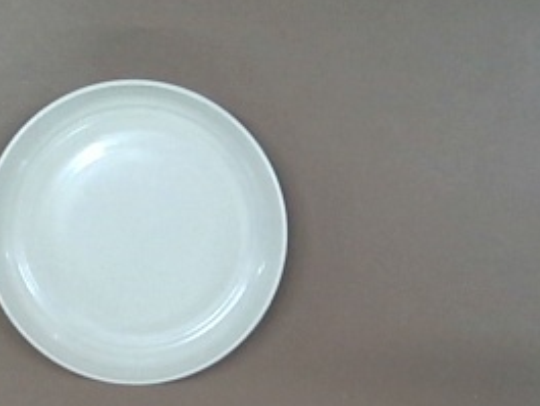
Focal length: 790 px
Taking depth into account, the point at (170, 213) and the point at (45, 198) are 3.3 inches apart.
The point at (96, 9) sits 20.7 inches from the camera.
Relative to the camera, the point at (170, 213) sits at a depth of 20.9 inches.
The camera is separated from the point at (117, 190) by 20.7 inches.
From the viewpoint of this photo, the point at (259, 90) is 21.2 inches away.
